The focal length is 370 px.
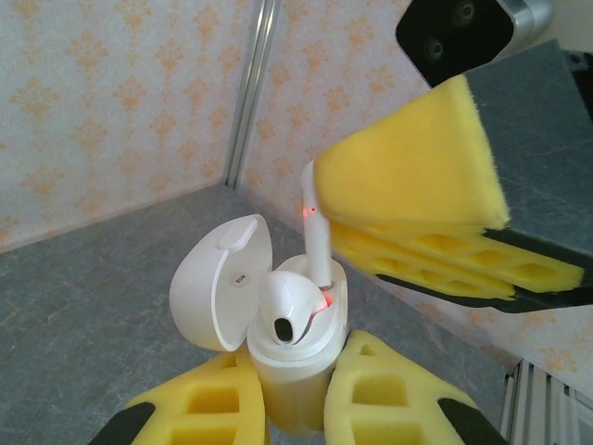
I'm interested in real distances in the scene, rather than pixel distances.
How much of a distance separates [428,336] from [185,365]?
1.373 feet

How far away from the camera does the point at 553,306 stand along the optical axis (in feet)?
0.345

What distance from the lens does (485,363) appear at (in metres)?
0.627

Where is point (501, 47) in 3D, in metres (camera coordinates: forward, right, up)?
(0.127, 0.074, 0.062)

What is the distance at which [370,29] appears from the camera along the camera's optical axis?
636mm

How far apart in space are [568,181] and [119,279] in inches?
23.15

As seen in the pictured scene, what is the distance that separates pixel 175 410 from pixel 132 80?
24.99 inches

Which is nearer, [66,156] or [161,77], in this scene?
[66,156]

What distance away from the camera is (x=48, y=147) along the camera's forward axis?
53.3 centimetres

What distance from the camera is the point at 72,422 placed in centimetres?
38.3

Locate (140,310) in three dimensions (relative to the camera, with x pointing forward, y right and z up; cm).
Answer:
(52.2, -21.8, -12.5)

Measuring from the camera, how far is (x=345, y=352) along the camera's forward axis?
0.078m

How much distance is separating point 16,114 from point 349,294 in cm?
58.4

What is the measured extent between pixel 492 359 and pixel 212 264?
71.6cm

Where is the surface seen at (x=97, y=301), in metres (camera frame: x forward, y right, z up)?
(0.514, -0.276, -0.111)

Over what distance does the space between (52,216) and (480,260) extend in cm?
66.6

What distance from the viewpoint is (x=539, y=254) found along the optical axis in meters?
0.072

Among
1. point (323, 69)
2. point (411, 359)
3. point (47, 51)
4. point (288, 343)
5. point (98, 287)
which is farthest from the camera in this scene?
point (323, 69)

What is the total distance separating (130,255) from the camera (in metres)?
0.606

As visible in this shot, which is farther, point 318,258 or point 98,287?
point 98,287

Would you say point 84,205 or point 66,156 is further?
point 84,205

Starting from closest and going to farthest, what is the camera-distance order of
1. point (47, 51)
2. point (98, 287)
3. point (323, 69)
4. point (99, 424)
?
point (99, 424) < point (47, 51) < point (98, 287) < point (323, 69)

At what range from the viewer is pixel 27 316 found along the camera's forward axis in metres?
0.466
